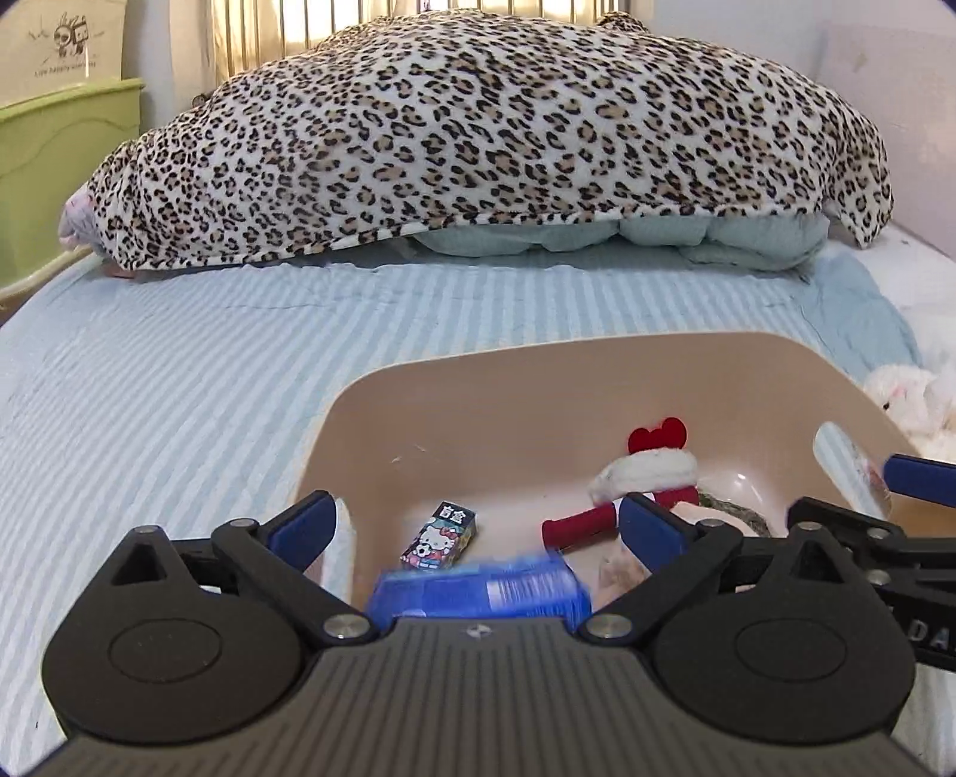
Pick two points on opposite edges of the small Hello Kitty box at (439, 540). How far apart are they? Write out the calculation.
Actual size ≈ 2.8 cm
Endpoints: (422, 527), (460, 555)
Apparent size = √((460 - 422)² + (555 - 527)²) = 47 px
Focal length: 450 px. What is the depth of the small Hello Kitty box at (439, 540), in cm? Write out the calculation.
Depth = focal length × actual size / apparent size = 450 × 2.8 / 47 = 26.8 cm
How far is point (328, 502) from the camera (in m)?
0.128
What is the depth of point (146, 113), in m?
0.902
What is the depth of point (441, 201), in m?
0.536
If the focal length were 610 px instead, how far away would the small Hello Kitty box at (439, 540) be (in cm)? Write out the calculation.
Depth = focal length × actual size / apparent size = 610 × 2.8 / 47 = 36.3 cm
